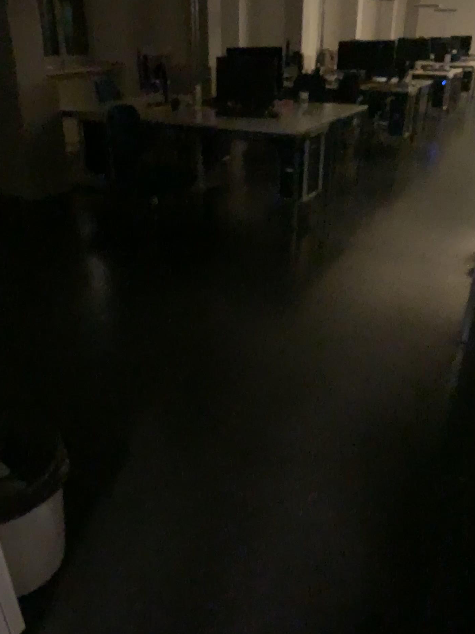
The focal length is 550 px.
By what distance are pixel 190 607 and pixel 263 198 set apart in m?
3.84

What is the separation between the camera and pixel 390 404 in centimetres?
222

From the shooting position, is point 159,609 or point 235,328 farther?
point 235,328

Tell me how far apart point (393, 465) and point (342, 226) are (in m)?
2.54

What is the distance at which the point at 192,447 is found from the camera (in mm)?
2004

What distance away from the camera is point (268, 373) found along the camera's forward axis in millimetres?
2430

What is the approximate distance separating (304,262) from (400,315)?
2.82 feet

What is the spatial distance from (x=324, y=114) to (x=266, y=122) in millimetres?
539

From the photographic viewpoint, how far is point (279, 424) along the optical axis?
212 cm

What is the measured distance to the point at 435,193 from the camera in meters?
4.86

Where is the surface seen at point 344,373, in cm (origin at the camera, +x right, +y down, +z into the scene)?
(47, 25, 242)

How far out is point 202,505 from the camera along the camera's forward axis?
1758 mm

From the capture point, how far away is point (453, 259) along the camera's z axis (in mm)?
3581

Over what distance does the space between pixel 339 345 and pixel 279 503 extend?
3.43 feet

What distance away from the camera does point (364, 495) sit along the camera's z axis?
179 cm

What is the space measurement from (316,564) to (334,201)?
11.8 ft

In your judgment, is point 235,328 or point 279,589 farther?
point 235,328

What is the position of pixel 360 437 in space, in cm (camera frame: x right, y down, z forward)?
(46, 45, 205)

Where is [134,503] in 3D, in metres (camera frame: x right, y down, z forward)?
(-0.33, 0.60, 1.77)

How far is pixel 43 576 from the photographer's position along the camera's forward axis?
4.89 feet
